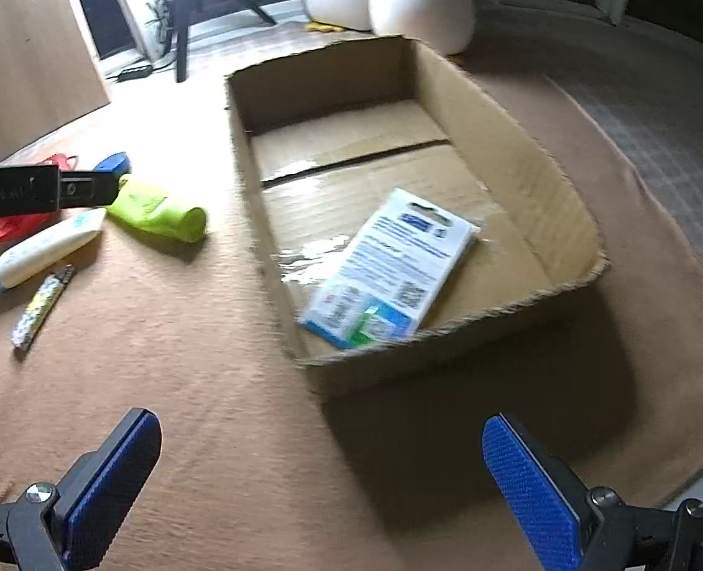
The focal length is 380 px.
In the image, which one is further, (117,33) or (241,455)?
(117,33)

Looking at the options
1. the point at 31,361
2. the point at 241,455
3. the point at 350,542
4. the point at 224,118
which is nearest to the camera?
the point at 350,542

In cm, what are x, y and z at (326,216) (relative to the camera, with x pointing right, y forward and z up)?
(-1.7, 26.1, 4.7)

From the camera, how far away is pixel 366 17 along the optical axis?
16.37 inches

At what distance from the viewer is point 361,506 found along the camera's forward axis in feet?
0.552

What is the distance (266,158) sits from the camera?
0.295 meters

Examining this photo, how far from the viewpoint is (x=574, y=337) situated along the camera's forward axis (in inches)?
8.15

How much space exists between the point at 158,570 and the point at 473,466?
0.595 ft

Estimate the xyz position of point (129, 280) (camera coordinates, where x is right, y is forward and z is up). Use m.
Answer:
(-0.162, 0.248, 0.005)

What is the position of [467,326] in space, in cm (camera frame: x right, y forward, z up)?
(4.7, 14.9, -1.6)

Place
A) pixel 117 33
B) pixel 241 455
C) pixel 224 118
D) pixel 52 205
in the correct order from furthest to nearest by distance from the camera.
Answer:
pixel 117 33 > pixel 224 118 > pixel 241 455 > pixel 52 205

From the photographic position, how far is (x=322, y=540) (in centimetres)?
16.0

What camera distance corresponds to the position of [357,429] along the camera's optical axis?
189 millimetres

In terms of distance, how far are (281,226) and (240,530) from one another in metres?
0.193

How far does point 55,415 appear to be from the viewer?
19.4 cm

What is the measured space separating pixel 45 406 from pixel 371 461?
227mm

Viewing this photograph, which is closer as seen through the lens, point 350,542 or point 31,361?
point 350,542

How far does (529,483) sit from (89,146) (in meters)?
0.503

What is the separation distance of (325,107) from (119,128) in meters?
0.255

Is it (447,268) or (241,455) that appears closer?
(241,455)

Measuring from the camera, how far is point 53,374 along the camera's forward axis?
0.691ft

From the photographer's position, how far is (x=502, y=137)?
0.232 metres

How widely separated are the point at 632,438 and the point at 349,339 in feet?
0.608
